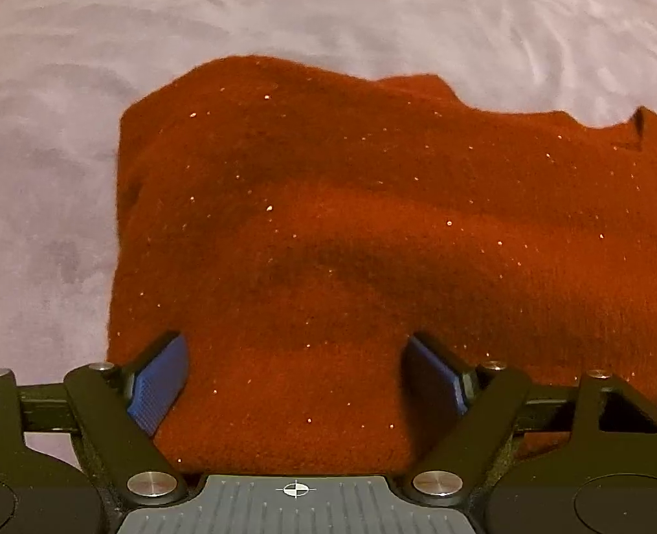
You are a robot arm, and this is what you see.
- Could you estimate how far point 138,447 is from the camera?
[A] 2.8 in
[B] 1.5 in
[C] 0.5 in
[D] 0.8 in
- A
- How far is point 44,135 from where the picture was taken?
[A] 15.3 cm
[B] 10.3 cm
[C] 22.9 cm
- C
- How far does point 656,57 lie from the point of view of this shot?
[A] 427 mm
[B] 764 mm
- A
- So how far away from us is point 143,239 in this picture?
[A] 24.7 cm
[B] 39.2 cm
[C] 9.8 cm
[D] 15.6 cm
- D
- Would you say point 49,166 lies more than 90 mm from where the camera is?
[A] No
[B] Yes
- B
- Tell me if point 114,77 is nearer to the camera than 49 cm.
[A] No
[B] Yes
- B
